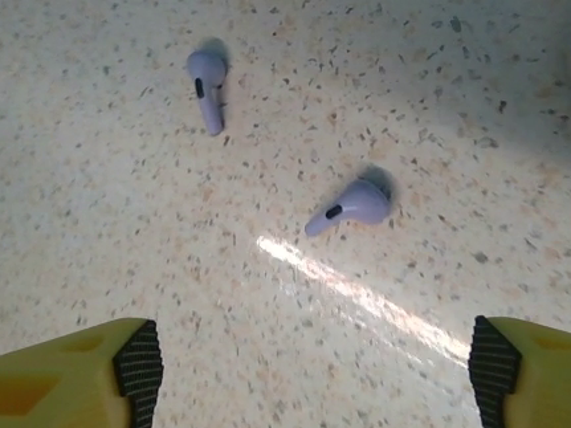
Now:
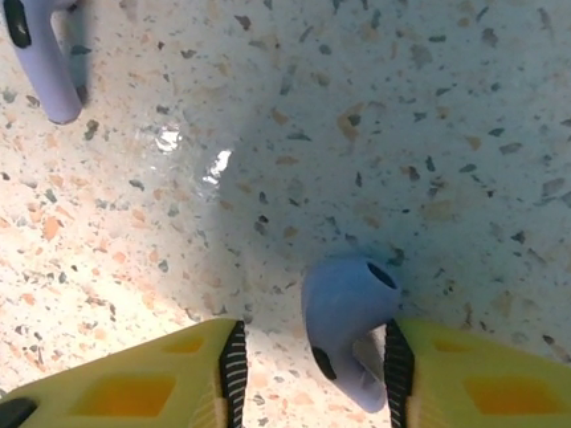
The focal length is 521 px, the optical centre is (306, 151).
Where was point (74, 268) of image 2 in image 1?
[218, 214]
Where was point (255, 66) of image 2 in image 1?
[291, 99]
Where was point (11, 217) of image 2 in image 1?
[190, 191]
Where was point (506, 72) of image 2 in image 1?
[390, 83]
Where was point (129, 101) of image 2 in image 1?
[242, 124]
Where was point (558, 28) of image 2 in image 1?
[406, 61]
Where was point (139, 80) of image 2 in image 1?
[246, 113]
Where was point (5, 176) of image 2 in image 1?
[189, 170]
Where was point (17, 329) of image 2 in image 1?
[189, 257]
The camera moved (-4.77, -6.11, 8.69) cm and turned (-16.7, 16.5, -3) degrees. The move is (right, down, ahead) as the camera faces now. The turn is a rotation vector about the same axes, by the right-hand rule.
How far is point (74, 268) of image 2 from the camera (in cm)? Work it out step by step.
In image 1: (218, 214)
Lens distortion: small
Without the rotation = (218, 214) rotated by (16.7, -16.5, 3) degrees = (49, 49)
Shift in y = 49 - 268 = -219 px
Pixels from centre = 49 - 151 = -102 px
Depth = (focal length · move down - pixels from centre · move ahead) / shift = (521 · (-6.11) - (-102) · 8.69) / (-219) = (-3183.31 - (-886.38)) / (-219) = -2296.93 / (-219) = 10.5 cm
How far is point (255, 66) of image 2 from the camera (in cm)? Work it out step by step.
In image 1: (291, 99)
Lens distortion: small
Without the rotation = (291, 99) rotated by (16.7, -16.5, 3) degrees = (134, -77)
Shift in y = -77 - 66 = -143 px
Pixels from centre = -77 - 151 = -228 px
Depth = (focal length · move down - pixels from centre · move ahead) / shift = (521 · (-6.11) - (-228) · 8.69) / (-143) = (-3183.31 - (-1981.32)) / (-143) = -1201.99 / (-143) = 8.4 cm
